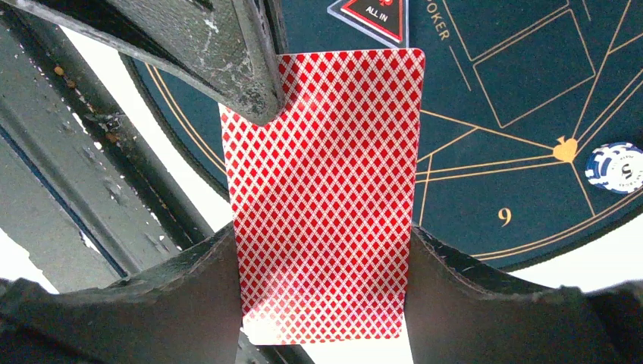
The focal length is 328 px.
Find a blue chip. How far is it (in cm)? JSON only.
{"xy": [614, 169], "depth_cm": 27.5}
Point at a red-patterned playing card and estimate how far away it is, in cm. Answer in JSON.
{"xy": [326, 175], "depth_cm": 10.6}
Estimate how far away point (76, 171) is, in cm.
28.2
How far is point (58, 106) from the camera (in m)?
0.271
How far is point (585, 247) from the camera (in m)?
0.306
